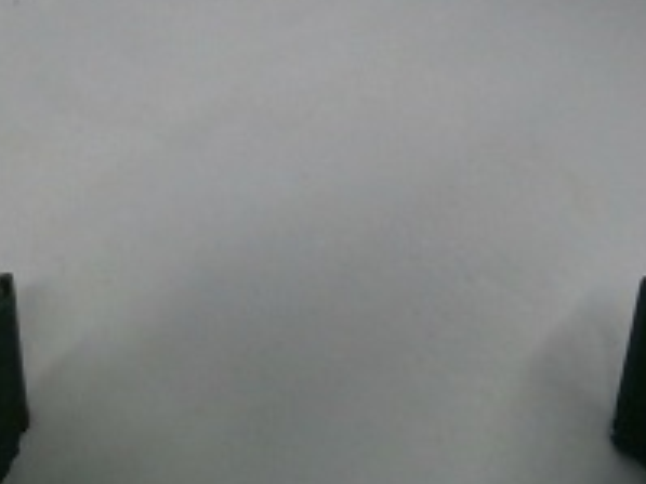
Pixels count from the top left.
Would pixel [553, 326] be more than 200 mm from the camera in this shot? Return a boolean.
False
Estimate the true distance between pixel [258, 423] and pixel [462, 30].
88 mm
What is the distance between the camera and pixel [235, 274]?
113 mm
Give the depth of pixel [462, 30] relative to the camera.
143 mm
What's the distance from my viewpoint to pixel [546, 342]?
112 mm
